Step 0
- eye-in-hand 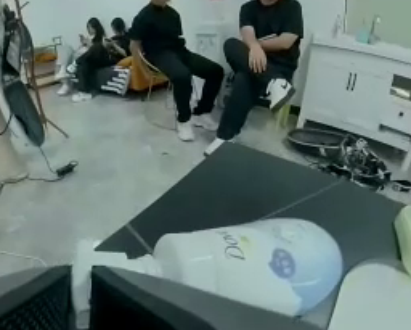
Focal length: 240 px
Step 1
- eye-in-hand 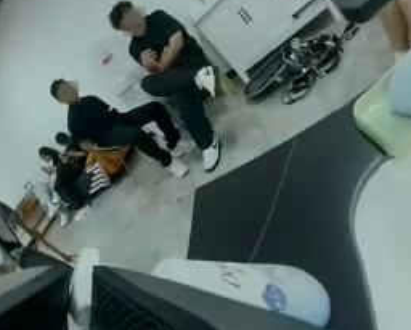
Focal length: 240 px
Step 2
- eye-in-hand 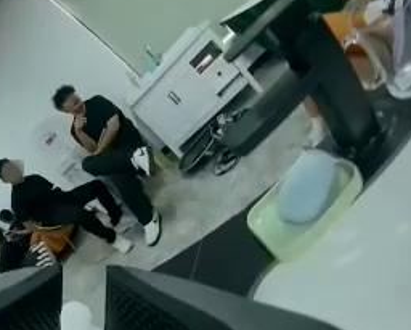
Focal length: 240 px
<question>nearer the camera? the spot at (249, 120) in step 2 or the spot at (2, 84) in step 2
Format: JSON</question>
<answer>{"answer": "spot at (249, 120) in step 2"}</answer>
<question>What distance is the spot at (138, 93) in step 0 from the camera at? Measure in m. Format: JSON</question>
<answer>{"answer_m": 2.85}</answer>
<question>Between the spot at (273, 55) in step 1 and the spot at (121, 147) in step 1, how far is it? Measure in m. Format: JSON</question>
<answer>{"answer_m": 1.44}</answer>
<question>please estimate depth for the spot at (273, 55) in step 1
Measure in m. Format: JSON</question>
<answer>{"answer_m": 2.00}</answer>
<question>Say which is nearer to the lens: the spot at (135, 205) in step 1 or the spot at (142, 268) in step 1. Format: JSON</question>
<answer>{"answer": "spot at (142, 268) in step 1"}</answer>
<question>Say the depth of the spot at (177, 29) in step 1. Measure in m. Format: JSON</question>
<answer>{"answer_m": 1.78}</answer>
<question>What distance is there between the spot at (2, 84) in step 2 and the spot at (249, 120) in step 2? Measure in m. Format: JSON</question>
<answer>{"answer_m": 2.96}</answer>
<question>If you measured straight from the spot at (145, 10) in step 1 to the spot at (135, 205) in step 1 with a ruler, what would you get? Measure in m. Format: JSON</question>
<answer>{"answer_m": 1.93}</answer>
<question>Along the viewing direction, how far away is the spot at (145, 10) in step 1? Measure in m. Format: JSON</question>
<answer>{"answer_m": 2.21}</answer>
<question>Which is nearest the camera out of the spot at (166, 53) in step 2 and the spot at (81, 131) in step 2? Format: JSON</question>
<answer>{"answer": "spot at (81, 131) in step 2"}</answer>
